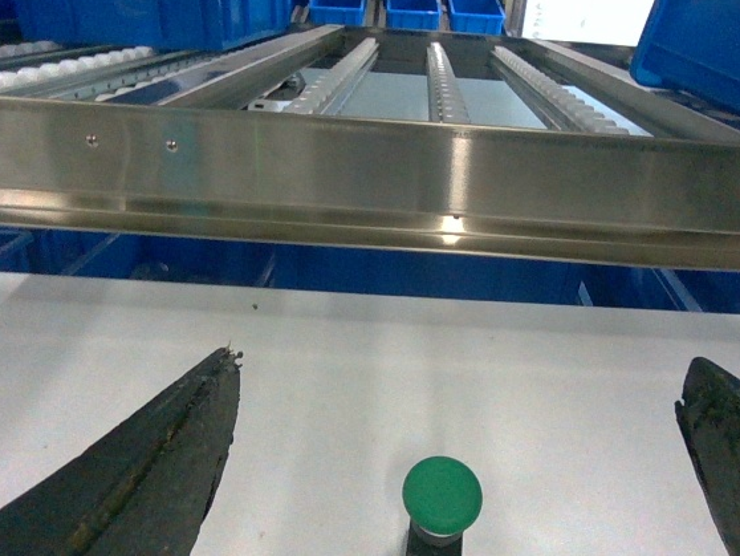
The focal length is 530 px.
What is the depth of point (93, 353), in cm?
40.7
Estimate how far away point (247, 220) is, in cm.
38.9
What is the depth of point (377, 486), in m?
0.327
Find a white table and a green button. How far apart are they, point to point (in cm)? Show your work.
White table: at (375, 357), depth ~ 41.9 cm
Green button: at (440, 494), depth ~ 24.9 cm
Offset in the image plane ~ 5.1 cm
Depth offset = 41.9 - 24.9 = 17.0 cm
Total distance = sqrt(offset in the image plane**2 + depth offset**2) = sqrt(5.1**2 + 17.0**2) = 17.7 cm
